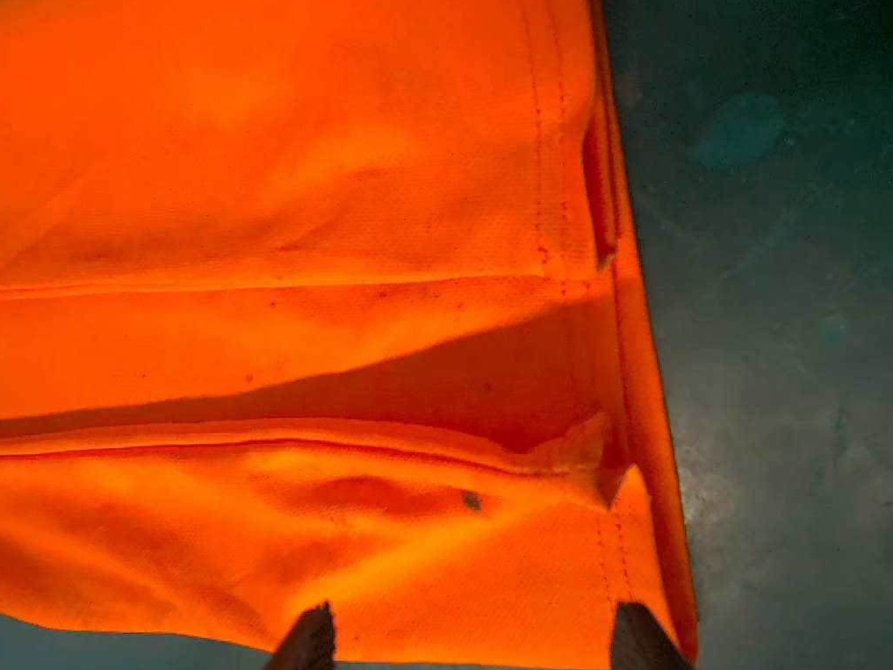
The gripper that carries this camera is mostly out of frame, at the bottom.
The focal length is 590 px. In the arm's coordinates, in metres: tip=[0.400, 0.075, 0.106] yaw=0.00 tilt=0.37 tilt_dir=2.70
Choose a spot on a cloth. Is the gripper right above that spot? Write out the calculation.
Cloth: at (135, 291)
Going straight down, the gripper lands at: (556, 400)
Error right in the image: about -0.154 m
Error up in the image: about 0.017 m
Image right, in the arm's axes = (cos(yaw), sin(yaw)) = (cos(0.00), sin(0.00)) = (1.000, 0.000)
Image up, in the arm's axes = (-sin(yaw), cos(yaw)) = (0.000, 1.000)
Move = error right * image right + error up * image up = -0.154 * (1.000, 0.000) + 0.017 * (0.000, 1.000) = (-0.154, 0.017) m
Goal = tip + move = (0.400, 0.075) + (-0.154, 0.017) = (0.246, 0.092) m
Length of the move = sqrt((-0.154)^2 + 0.017^2) = 0.155 m
Lined up (within 0.02 m)? 0.155 >= 0.02, so no
